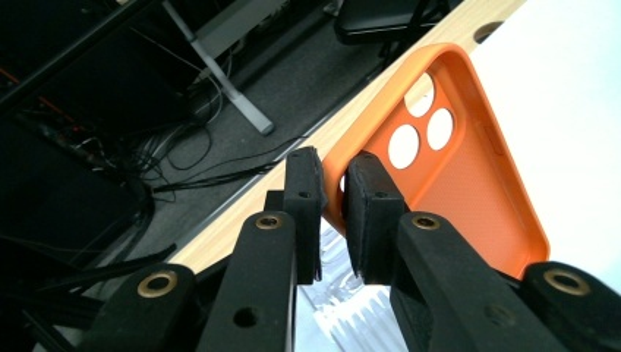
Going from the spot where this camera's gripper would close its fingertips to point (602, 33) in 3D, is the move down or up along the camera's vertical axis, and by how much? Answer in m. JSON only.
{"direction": "up", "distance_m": 0.154}

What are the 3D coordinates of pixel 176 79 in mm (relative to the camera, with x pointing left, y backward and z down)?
(716, -1697, -516)

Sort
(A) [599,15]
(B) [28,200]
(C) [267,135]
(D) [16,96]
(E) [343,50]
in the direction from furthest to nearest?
(E) [343,50] → (C) [267,135] → (B) [28,200] → (D) [16,96] → (A) [599,15]

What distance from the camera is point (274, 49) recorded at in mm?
1804

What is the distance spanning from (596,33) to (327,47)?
139.4 cm

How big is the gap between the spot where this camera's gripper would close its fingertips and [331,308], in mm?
215

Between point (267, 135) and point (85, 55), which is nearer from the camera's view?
point (85, 55)

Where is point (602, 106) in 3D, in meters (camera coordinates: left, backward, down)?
(-0.274, -0.295, -0.065)

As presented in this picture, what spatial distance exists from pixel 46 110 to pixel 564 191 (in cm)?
182.9

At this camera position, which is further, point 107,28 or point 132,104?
point 132,104

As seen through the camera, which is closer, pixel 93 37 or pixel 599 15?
pixel 599 15

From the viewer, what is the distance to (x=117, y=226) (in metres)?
1.304

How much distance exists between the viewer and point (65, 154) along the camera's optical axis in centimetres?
113.0

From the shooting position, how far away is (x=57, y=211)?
43.64 inches

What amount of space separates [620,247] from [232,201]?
47.77 inches

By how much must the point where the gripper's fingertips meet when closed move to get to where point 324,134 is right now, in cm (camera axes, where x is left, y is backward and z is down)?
(-1.0, -32.9, -6.0)

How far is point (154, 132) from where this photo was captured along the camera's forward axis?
1672 mm

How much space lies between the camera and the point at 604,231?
0.244 metres

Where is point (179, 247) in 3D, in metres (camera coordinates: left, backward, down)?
(0.531, -1.288, 0.287)

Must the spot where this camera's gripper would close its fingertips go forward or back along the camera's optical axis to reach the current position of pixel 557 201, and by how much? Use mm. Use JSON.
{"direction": "forward", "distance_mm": 156}

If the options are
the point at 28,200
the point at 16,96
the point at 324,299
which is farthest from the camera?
the point at 28,200

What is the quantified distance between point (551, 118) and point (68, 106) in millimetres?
1790

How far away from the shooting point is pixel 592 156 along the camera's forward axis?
276 mm

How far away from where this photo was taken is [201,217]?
132.7 centimetres

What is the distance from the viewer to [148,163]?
1625 mm

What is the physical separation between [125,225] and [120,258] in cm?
14.4

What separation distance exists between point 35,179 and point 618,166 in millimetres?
1408
